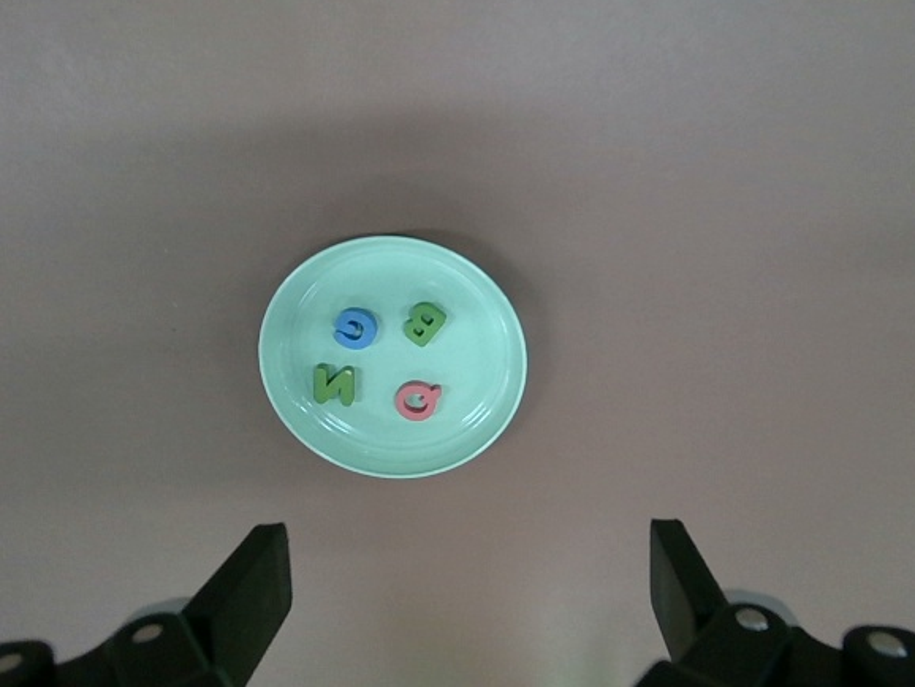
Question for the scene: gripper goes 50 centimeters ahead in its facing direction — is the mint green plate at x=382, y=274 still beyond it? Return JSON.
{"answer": false}
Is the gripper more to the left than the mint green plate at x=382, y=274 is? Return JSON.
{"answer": false}
